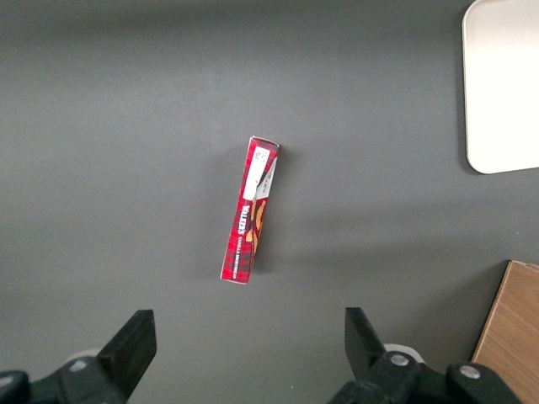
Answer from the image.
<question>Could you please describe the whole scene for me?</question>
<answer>A slim red plaid box with white panels and pictures of golden biscuits lies on a plain grey surface. Part of a white, round-cornered object is at the top right, and part of a wooden-looking object is at the lower right. Two black gripper fingers reach in from the bottom edge.</answer>
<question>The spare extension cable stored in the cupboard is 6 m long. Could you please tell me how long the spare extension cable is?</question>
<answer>The spare extension cable is 6 m long.</answer>
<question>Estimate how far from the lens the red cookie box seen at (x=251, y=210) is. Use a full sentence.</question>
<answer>The red cookie box seen at (x=251, y=210) sits 50.3cm from the camera.</answer>
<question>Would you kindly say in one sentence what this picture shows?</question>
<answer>It shows a narrow red plaid package on a grey surface, with black gripper fingers at the bottom and parts of a white object and a wooden-looking object on the right.</answer>
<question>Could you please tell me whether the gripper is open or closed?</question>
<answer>It is open.</answer>
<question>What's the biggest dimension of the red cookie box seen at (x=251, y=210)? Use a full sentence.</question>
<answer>Lengthwise, the red cookie box seen at (x=251, y=210) comes in at around 22.6cm.</answer>
